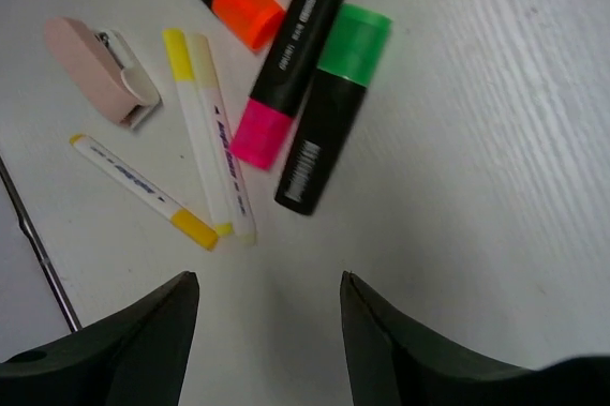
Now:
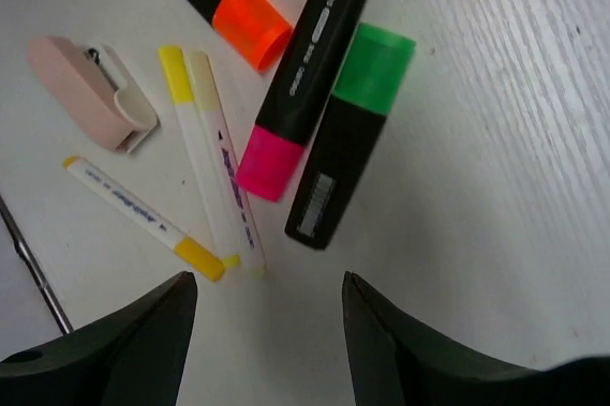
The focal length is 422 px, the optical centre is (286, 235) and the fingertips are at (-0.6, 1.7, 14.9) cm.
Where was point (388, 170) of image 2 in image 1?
[369, 139]
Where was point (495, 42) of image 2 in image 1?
[463, 22]
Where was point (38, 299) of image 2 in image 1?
[39, 275]
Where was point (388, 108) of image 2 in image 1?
[368, 80]
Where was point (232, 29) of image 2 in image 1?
[229, 12]
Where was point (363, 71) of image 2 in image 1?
[346, 46]
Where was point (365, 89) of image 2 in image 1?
[347, 62]
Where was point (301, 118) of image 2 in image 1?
[291, 91]
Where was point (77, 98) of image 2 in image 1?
[88, 72]
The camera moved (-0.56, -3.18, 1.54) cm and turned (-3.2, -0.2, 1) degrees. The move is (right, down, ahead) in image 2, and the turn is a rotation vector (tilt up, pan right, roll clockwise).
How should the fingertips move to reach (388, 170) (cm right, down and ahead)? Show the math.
In image 1: (369, 139)
Lens distortion: small
Corrected for the turn = (369, 139) rotated by (3.2, 0.2, -1) degrees = (370, 112)
Parallax in y = 112 - 170 = -58 px
Pixels from centre = 112 - 235 = -123 px
Depth = (focal length · move down - pixels from centre · move ahead) / parallax = (422 · (-3.18) - (-123) · 1.54) / (-58) = (-1341.96 - (-189.42)) / (-58) = -1152.54 / (-58) = 19.9 cm
Right of the camera = (x - centre x) · depth / focal length = (388 - 286) · 19.9 / 422 = 4.8 cm
Down from the camera = (y - centre y) · depth / focal length = (170 - 235) · 19.9 / 422 = -3.1 cm
From the fingertips = (right, down, depth) - fingertips = (4.8, -3.1, 19.9) - (-0.6, 1.7, 14.9) = (5.4, -4.8, 5.0) cm
Would closing now pinch that exact spot? no
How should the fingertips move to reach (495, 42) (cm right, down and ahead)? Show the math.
In image 1: (463, 22)
Lens distortion: small
Corrected for the turn = (463, 22) rotated by (3.2, 0.2, -1) degrees = (466, -12)
Parallax in y = -12 - 42 = -54 px
Pixels from centre = -12 - 235 = -247 px
Depth = (focal length · move down - pixels from centre · move ahead) / parallax = (422 · (-3.18) - (-247) · 1.54) / (-54) = (-1341.96 - (-380.38)) / (-54) = -961.58 / (-54) = 17.8 cm
Right of the camera ≈ 9.0 cm
Down from the camera ≈ -8.3 cm
From the fingertips = (right, down, depth) - fingertips = (9.0, -8.3, 17.8) - (-0.6, 1.7, 14.9) = (9.6, -10.0, 2.9) cm
Would closing now pinch that exact spot? no
